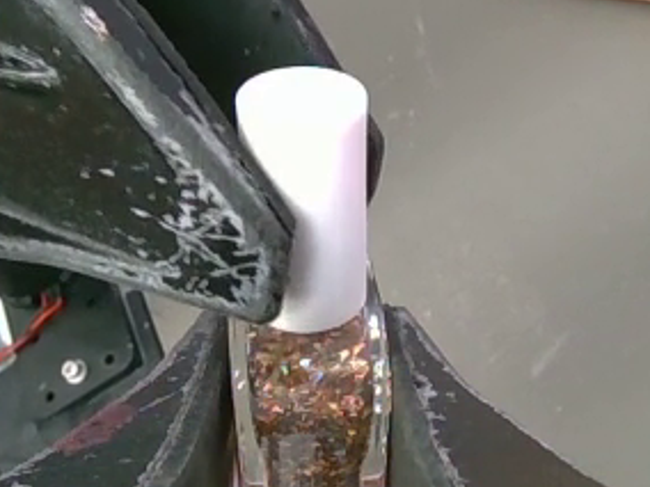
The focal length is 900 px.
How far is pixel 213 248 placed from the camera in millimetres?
104

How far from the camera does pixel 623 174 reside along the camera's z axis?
1.450ft

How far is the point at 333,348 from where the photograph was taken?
0.389ft

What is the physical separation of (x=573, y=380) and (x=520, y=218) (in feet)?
0.29

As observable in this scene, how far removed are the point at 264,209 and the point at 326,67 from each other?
0.095 ft

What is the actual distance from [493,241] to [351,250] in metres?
0.35

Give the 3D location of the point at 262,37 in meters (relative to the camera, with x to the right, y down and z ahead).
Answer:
(-0.009, -0.028, 0.122)

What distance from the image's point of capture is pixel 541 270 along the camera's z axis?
1.434 ft

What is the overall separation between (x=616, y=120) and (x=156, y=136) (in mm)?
397

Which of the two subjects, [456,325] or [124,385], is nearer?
[456,325]

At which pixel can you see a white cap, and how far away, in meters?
[303, 193], 0.107 meters

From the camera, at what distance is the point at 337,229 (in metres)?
0.11

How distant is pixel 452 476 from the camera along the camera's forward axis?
8.4cm

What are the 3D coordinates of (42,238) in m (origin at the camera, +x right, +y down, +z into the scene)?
(-0.035, -0.001, 0.112)

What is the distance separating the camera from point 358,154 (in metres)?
0.11

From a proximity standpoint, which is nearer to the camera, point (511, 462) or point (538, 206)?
point (511, 462)

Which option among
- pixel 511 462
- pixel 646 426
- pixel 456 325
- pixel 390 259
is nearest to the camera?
pixel 511 462

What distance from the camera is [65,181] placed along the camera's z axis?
107 mm
